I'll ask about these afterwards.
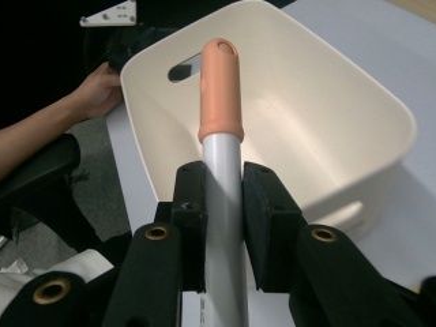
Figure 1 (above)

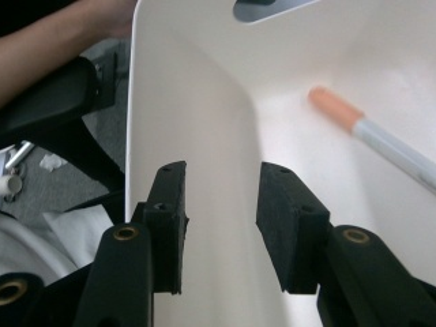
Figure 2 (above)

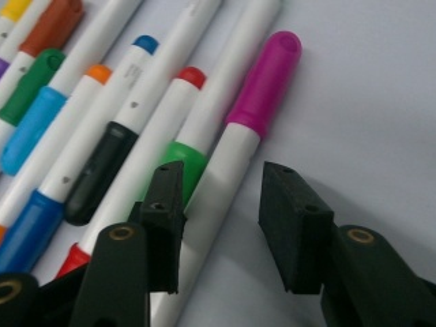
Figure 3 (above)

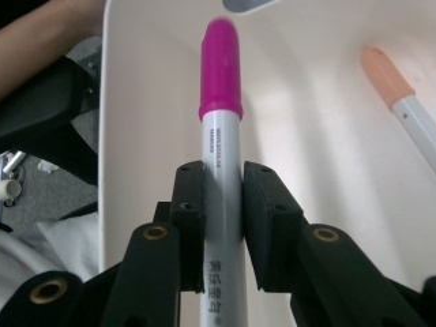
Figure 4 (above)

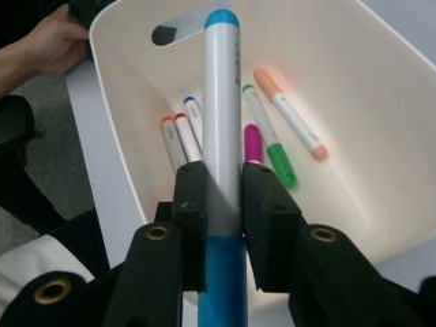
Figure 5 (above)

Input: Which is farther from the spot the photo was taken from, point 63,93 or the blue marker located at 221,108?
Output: Point 63,93
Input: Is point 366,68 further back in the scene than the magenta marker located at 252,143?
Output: No
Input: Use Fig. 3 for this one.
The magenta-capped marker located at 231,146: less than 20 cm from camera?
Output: Yes
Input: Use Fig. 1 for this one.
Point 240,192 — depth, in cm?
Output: 10.0 cm
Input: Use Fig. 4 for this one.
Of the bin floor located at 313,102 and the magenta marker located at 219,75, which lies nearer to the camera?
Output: The magenta marker
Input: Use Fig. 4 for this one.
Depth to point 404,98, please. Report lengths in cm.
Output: 20.6 cm
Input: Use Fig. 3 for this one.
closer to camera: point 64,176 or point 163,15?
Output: Point 64,176
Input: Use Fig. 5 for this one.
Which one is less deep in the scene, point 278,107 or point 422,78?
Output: Point 422,78
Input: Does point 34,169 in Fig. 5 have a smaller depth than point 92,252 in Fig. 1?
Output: No
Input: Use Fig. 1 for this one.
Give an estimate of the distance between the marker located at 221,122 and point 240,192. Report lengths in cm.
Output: 2.7 cm
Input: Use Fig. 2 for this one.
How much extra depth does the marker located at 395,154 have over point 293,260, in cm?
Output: 14.6 cm
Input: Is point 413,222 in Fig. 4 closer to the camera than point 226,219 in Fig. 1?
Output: No
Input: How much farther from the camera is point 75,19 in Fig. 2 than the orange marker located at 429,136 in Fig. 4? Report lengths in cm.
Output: 11.4 cm
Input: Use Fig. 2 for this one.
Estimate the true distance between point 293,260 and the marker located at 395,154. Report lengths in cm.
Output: 18.4 cm
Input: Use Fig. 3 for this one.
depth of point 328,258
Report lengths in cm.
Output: 7.1 cm
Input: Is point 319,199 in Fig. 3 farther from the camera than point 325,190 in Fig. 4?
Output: No
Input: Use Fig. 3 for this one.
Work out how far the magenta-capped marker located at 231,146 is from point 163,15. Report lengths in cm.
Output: 9.3 cm
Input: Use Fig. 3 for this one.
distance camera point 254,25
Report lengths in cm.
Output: 13.7 cm
